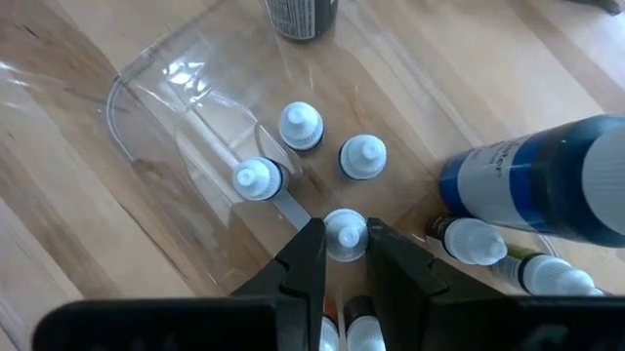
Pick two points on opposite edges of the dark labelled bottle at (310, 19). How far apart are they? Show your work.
Actual span ≈ 3.0 cm
Opposite edges: (270, 19), (334, 19)
Span in the image = 334 - 270 = 64 px
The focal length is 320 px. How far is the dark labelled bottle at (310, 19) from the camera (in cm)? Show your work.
Distance from the camera = focal length · actual span / span in the image = 320 · 3.0 / 64 = 15.0 cm
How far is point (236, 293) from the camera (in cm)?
6.0
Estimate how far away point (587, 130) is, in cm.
8.0
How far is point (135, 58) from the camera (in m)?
0.165
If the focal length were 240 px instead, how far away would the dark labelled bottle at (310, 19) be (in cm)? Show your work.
Distance from the camera = focal length · actual span / span in the image = 240 · 3.0 / 64 = 11.2 cm
